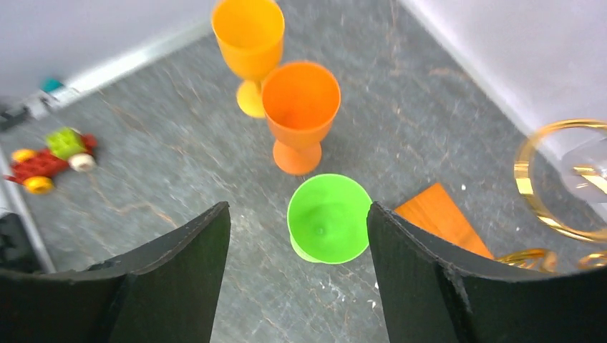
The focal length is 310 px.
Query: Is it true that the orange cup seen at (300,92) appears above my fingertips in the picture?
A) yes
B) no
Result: A)
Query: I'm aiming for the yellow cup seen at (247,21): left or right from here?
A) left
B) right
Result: A)
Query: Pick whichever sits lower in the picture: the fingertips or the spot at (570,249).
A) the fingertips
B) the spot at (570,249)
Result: B)
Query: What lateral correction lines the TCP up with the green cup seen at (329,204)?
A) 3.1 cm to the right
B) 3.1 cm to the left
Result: A)
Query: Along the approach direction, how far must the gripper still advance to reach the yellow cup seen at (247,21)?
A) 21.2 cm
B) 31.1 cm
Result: B)
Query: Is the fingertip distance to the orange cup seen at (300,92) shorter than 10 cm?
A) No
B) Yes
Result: A)
